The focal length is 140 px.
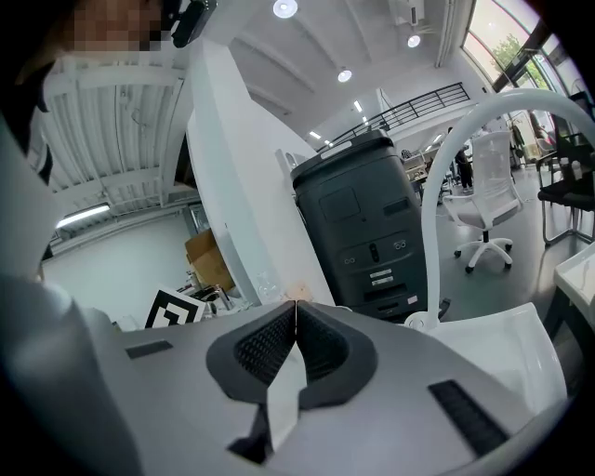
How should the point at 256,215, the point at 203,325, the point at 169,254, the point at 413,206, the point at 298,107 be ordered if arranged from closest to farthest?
1. the point at 203,325
2. the point at 256,215
3. the point at 413,206
4. the point at 169,254
5. the point at 298,107

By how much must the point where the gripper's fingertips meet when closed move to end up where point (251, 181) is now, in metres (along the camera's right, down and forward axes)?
(-0.154, -0.236, 0.348)

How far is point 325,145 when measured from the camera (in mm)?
5397

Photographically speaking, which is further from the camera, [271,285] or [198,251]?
[198,251]

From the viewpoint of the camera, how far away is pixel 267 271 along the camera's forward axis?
0.466 meters

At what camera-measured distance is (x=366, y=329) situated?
6.1 cm

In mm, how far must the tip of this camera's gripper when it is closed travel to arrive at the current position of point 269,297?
275

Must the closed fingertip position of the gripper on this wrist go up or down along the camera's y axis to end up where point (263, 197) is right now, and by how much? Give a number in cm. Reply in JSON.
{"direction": "up", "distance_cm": 18.5}

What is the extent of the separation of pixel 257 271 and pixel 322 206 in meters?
0.384

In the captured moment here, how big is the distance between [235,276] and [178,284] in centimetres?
286.2

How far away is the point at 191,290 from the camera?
4.696ft

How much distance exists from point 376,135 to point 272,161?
1.431 ft

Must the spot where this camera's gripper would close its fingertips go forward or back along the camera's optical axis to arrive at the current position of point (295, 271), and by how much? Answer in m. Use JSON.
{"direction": "forward", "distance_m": 0.399}

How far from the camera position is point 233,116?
44.9 centimetres

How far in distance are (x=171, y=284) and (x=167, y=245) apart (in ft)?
3.122

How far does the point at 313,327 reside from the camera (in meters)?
0.082

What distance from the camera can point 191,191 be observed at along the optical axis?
2.562 meters

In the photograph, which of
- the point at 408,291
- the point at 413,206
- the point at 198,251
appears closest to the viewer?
the point at 413,206

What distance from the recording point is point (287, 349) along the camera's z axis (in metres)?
0.091

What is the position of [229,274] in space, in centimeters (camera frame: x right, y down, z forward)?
(-72.4, 42.2, 135.9)

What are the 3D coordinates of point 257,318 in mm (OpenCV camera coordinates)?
(-24, 51, 76)

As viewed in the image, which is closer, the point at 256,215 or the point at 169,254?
the point at 256,215

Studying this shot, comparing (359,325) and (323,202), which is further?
(323,202)

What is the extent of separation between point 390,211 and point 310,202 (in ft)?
1.117

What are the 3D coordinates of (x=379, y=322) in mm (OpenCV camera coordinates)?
(47, 50, 66)

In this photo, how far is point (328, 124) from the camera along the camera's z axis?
15.633 ft

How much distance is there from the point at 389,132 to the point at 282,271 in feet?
20.134
